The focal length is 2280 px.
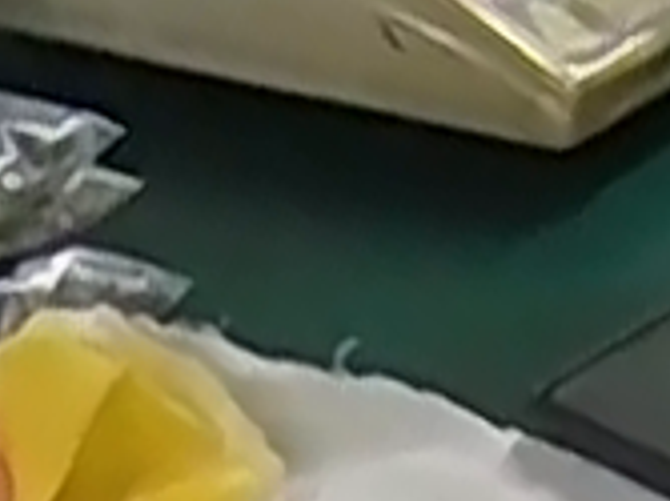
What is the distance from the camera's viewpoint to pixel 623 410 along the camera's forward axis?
1.942 ft

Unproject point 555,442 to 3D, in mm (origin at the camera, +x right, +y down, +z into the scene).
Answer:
(58, 50, 596)

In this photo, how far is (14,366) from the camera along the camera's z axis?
55.3cm

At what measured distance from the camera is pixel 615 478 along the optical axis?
0.58 meters

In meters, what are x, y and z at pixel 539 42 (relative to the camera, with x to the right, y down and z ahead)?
(0.067, -0.069, 0.747)

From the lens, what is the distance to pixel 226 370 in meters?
0.59

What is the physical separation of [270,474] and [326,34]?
0.783 feet

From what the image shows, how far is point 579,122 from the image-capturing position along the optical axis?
2.418ft

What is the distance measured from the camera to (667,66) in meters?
0.74

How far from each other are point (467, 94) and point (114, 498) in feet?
0.78

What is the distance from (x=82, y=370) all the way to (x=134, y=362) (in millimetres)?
14

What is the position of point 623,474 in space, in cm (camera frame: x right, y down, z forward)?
(7.4, 5.7, 58.2)

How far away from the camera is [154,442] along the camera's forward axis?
0.57 meters

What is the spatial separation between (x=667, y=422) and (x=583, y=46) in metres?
0.19

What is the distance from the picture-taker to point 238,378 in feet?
1.95

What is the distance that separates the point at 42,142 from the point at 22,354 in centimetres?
6.5

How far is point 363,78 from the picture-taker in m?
0.78

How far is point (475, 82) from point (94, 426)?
235 mm
